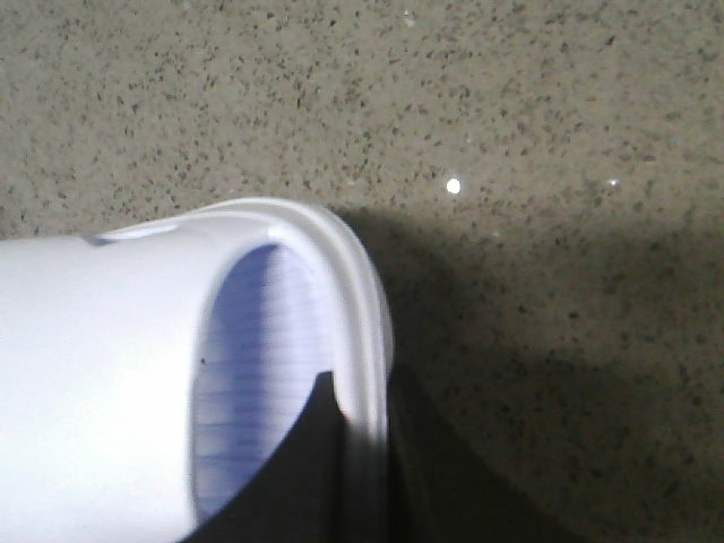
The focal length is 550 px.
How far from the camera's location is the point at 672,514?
5.39 inches

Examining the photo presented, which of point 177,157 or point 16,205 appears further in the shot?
point 16,205

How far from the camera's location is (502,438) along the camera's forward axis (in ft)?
0.512

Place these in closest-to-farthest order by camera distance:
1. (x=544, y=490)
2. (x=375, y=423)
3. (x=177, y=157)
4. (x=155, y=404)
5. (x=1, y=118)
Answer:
(x=375, y=423)
(x=155, y=404)
(x=544, y=490)
(x=177, y=157)
(x=1, y=118)

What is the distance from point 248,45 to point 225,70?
0.014 m

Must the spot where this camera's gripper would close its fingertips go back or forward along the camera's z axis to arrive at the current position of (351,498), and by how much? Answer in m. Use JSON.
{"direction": "back", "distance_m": 0.047}

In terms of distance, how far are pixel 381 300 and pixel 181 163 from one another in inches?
5.94

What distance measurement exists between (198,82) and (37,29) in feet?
0.407

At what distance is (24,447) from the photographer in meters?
0.138

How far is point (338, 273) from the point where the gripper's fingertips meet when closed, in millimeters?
30

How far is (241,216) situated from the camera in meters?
0.148

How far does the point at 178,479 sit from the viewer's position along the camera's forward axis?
12.3 cm

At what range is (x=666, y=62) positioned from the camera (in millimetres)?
169

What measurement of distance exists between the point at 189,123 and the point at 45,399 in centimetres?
13.4

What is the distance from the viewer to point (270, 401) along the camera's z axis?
0.149 meters

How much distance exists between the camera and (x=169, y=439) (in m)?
0.125

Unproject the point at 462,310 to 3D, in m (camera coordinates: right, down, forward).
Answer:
(0.029, 0.016, 0.170)

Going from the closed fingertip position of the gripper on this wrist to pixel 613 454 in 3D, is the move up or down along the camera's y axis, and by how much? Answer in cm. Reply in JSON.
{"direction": "down", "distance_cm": 1.9}

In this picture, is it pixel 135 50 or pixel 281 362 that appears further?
pixel 135 50

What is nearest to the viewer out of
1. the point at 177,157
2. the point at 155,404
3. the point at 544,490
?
the point at 155,404

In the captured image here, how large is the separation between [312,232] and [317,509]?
0.067 meters

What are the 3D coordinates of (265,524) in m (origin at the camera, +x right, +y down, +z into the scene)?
(-0.012, 0.031, 0.065)

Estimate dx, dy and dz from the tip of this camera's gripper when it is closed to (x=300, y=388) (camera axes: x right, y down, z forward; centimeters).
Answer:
(-1.8, 0.2, 2.9)

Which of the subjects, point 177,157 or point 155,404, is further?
point 177,157

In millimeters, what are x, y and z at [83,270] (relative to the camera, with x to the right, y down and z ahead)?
(-80, 3, 158)

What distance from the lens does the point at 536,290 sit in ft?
0.538

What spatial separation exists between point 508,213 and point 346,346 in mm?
91
